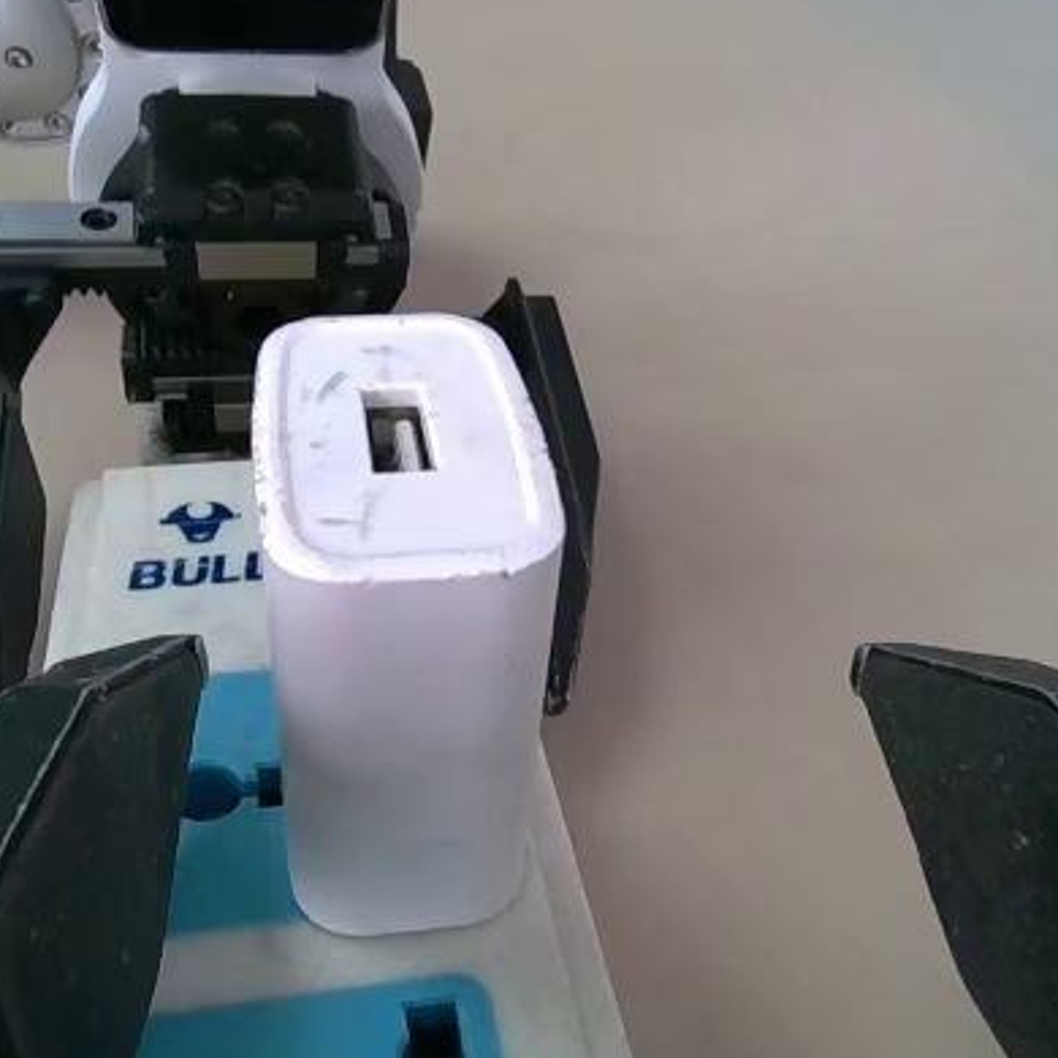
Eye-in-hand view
Would you mind estimating how wide the white charger is in mm? Answer in JSON. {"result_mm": 24}
Checking: how far is the white charger from my camera right now in mm? Answer in JSON. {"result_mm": 90}
What is the real-world size of the white charger at its longest in mm? Answer in JSON. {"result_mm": 62}
